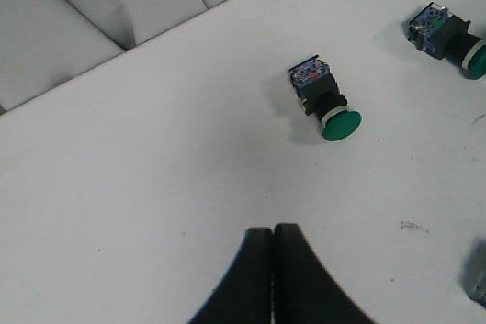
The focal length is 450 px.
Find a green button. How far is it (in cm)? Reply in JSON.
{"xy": [343, 124], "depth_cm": 40.1}
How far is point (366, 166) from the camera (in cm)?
41.2
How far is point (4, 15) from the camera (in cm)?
38.2
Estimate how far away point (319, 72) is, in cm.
42.2
